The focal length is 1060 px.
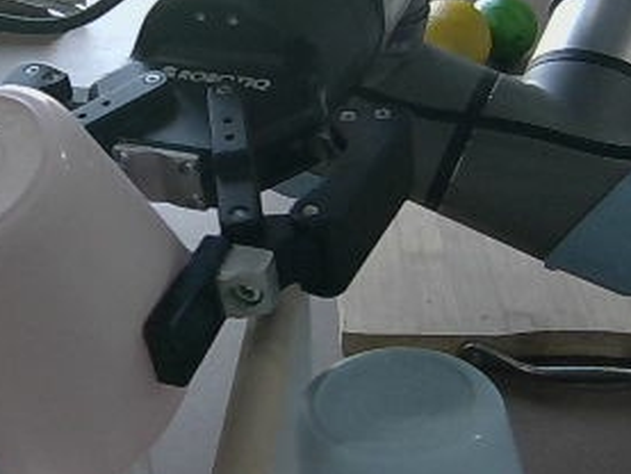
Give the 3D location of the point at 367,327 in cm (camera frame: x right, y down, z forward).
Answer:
(2.7, 4.7, 56.5)

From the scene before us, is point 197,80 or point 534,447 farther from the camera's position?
point 534,447

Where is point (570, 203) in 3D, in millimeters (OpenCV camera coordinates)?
(103, -14, 444)

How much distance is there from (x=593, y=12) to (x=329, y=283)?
24.0cm

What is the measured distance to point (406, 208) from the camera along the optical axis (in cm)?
66.8

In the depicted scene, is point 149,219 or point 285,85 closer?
point 149,219

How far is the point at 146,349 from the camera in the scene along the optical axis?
0.892 feet

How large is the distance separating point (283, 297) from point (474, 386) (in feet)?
0.191

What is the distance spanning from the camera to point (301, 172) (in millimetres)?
330

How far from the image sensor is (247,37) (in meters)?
0.339

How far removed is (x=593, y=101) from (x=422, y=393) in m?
0.201

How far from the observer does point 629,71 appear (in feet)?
1.491

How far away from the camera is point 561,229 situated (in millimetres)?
450

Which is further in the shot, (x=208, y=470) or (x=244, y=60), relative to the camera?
(x=208, y=470)

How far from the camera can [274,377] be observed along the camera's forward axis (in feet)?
0.940

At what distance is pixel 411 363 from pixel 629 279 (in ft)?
0.603

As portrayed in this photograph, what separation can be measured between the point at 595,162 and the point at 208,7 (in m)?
0.181

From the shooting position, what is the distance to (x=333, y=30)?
1.150 feet

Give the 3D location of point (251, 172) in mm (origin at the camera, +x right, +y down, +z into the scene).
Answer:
(-18, -18, 300)

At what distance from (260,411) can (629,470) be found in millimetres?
282

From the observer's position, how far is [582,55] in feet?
1.509

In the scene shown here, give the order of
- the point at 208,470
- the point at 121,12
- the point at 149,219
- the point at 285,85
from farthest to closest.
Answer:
the point at 121,12 → the point at 208,470 → the point at 285,85 → the point at 149,219

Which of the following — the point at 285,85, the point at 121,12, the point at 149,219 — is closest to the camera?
the point at 149,219
